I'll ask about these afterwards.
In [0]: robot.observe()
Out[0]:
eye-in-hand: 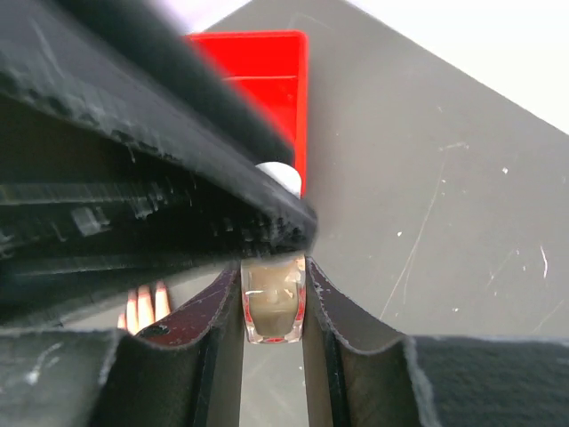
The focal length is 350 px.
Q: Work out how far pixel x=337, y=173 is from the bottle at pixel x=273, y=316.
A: 16.4in
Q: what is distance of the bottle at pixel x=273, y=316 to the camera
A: 4.3in
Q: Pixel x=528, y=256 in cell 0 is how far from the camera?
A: 17.3in
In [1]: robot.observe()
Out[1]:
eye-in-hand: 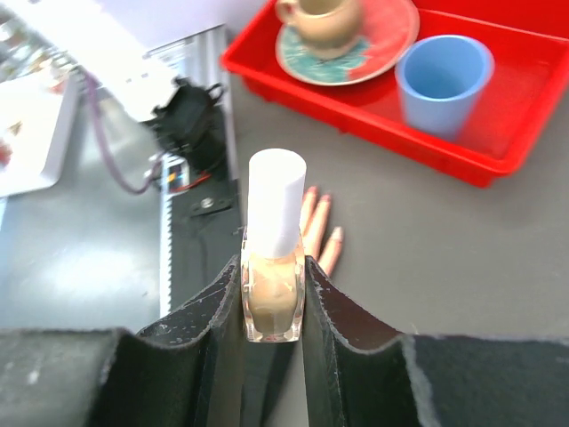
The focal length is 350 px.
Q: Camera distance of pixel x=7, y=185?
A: 24.6in
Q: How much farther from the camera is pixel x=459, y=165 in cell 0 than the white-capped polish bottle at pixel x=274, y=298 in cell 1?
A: 15.6in
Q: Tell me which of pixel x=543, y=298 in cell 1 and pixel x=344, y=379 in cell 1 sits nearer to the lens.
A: Pixel x=344, y=379 in cell 1
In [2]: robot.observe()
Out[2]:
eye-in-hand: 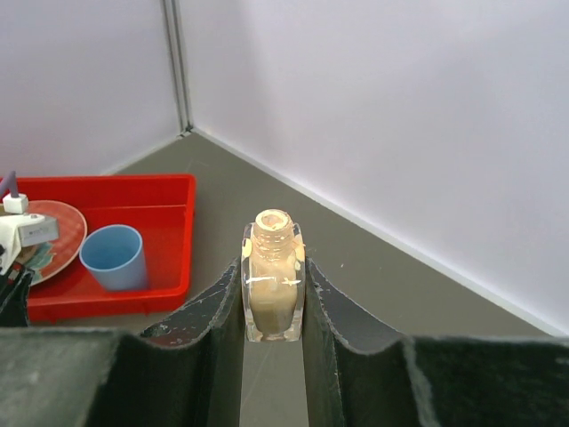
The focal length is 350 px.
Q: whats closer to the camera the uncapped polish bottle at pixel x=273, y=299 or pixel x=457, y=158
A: The uncapped polish bottle at pixel x=273, y=299
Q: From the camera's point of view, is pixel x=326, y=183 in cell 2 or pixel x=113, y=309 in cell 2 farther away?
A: Pixel x=326, y=183 in cell 2
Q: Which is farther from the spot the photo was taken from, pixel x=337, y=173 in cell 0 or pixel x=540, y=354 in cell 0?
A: Pixel x=337, y=173 in cell 0
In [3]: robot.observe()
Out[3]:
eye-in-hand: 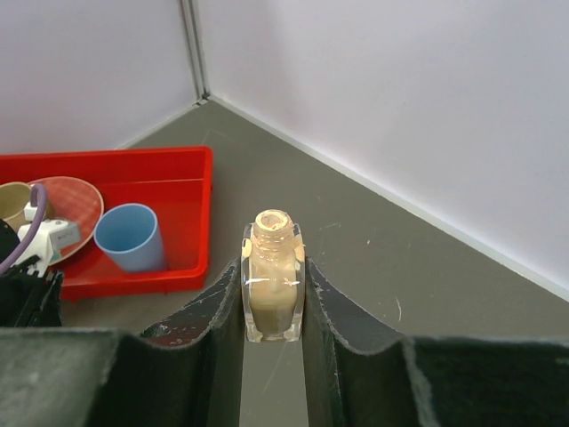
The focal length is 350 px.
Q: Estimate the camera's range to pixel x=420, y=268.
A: 24.5in
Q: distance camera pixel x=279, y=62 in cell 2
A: 28.5in
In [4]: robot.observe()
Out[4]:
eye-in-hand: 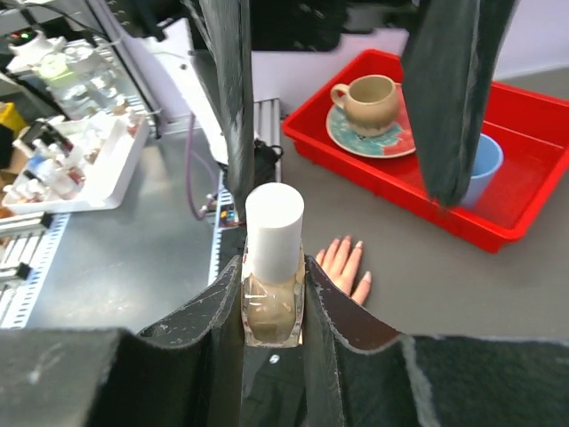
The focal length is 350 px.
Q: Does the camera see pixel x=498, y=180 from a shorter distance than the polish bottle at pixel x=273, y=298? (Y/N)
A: N
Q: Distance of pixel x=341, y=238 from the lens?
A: 22.9in
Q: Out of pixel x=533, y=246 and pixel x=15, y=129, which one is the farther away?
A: Pixel x=15, y=129
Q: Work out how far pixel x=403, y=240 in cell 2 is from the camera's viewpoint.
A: 29.6in
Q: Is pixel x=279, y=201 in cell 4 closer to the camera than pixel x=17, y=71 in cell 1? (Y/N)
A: Y
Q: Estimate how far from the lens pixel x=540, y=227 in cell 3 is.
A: 22.9in
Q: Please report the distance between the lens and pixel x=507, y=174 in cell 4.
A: 23.2in
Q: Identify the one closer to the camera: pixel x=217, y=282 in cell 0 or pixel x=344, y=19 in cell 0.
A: Pixel x=217, y=282 in cell 0
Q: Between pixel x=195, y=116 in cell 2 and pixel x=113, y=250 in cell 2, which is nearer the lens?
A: Pixel x=113, y=250 in cell 2
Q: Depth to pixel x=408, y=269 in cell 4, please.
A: 20.8in
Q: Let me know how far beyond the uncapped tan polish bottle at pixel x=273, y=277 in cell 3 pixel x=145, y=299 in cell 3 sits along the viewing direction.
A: 18.0in
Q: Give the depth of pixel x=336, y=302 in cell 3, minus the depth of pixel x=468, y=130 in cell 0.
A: -16.9in
